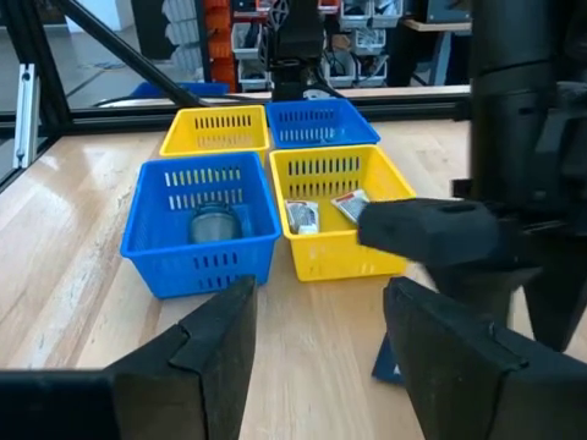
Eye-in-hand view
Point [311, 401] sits 23.5 cm from the camera.
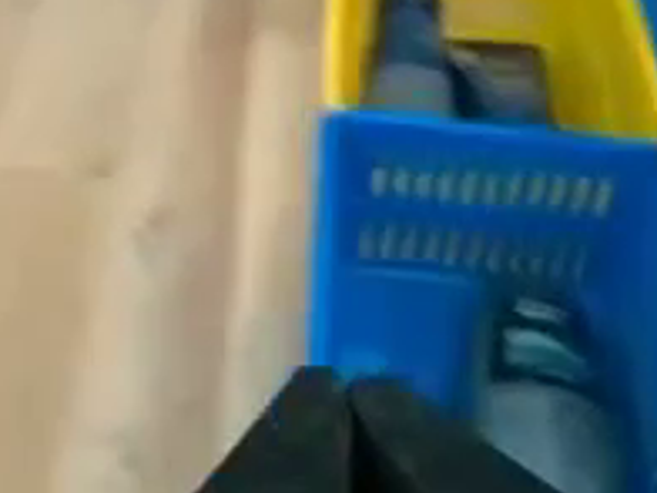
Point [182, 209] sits 37.2 cm from the camera.
